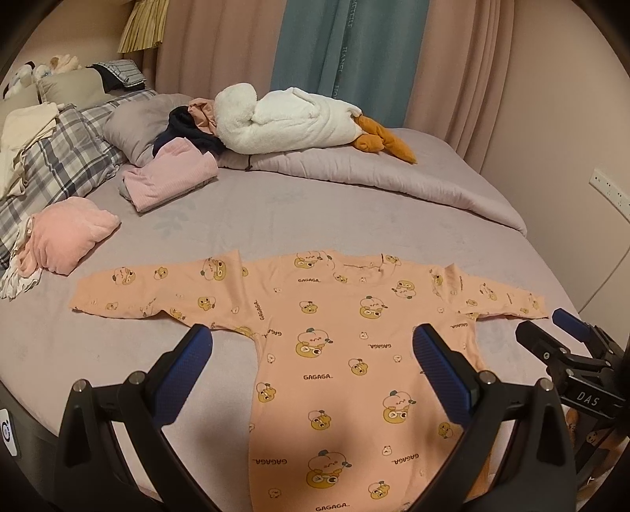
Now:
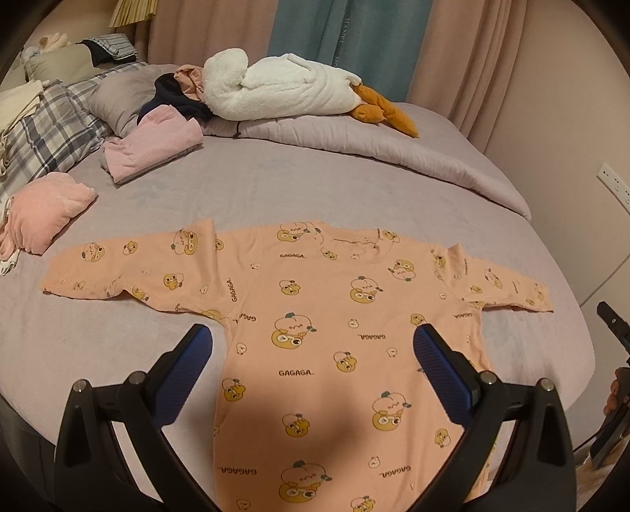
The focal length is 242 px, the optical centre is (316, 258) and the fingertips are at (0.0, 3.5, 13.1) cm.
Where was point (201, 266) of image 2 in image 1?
[231, 291]
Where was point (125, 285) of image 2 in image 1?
[162, 306]
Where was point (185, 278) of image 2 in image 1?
[217, 300]
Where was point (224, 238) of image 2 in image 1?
[248, 266]
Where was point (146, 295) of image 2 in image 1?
[183, 315]
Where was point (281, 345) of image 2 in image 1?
[304, 355]
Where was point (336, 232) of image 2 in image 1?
[345, 258]
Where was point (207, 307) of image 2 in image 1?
[239, 324]
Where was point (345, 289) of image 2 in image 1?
[355, 307]
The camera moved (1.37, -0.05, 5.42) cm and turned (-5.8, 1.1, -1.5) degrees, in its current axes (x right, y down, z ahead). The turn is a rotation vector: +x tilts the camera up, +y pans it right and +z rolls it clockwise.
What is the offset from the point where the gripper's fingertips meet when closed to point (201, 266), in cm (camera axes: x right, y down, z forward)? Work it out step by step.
In image 1: (231, 291)
Lens distortion: too large to triangulate
Depth by eye: about 27.8 cm
Right of the camera: about -14.3 cm
Down from the camera: about 1.0 cm
From the fingertips = (right, down, depth) - fingertips = (-14.3, 1.0, 27.8) - (0.0, 3.5, 13.1) = (-14.3, -2.5, 14.7) cm
Between the fingers? no
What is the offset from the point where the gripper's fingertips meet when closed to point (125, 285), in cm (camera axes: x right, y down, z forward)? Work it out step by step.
In image 1: (162, 306)
Lens distortion: too large to triangulate
Depth by eye: about 21.5 cm
Right of the camera: about -22.0 cm
Down from the camera: about 3.1 cm
From the fingertips = (right, down, depth) - fingertips = (-22.0, 3.1, 21.5) - (0.0, 3.5, 13.1) = (-22.0, -0.4, 8.4) cm
Between the fingers? no
